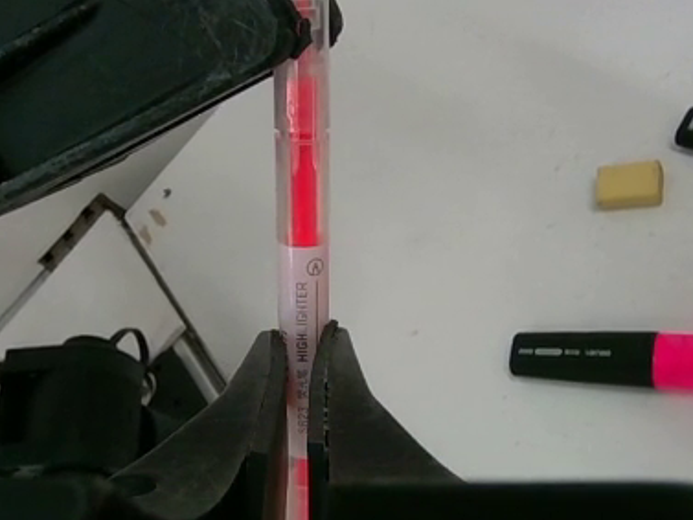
**Need depth of the spot at (600,471) from the camera.
a) 683 mm b) 1362 mm c) 342 mm**
c

**which one is more distant the spot at (34,463) or the spot at (598,144)
a) the spot at (34,463) b) the spot at (598,144)**
b

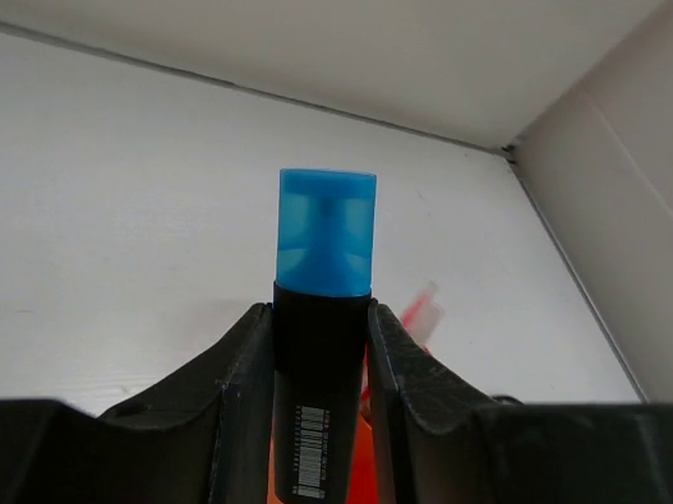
**Need depth of the spot at (602,110) from the camera.
a) 789 mm b) 382 mm c) 185 mm**
a

**which one is more distant the spot at (120,14) or the spot at (404,33)
a) the spot at (404,33) b) the spot at (120,14)**
a

